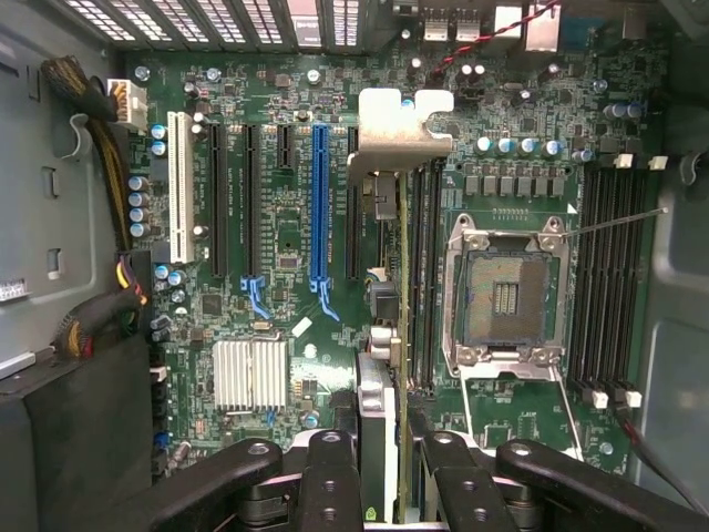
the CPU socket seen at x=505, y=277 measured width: 7.8 centimetres
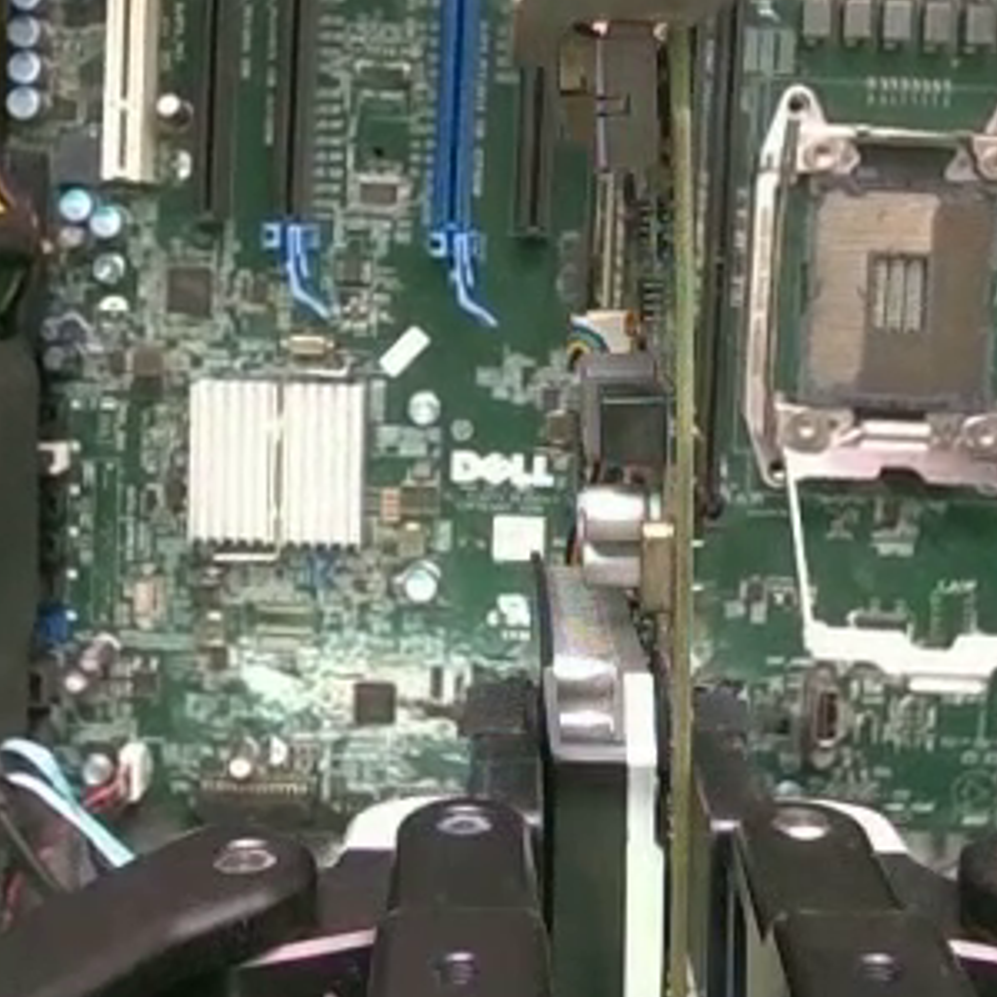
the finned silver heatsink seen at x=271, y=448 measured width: 4.4 centimetres
